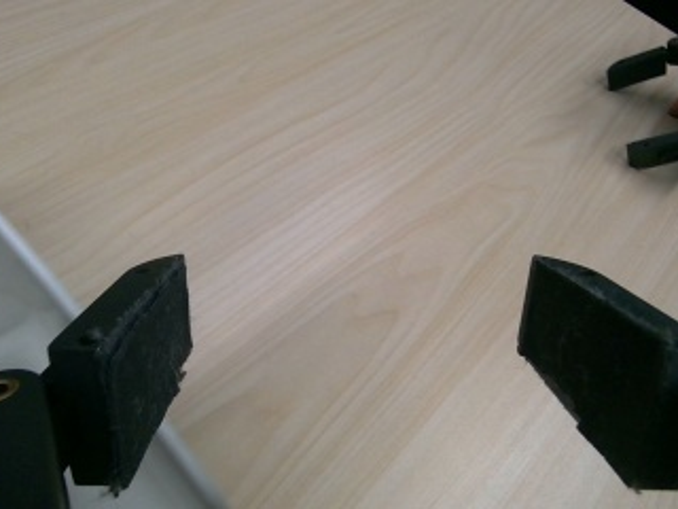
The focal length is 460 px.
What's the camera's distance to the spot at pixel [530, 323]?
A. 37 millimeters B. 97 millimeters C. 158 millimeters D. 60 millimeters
B. 97 millimeters
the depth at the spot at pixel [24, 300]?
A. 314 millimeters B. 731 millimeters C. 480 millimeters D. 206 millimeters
D. 206 millimeters
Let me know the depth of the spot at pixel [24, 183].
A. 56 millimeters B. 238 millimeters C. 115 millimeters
B. 238 millimeters
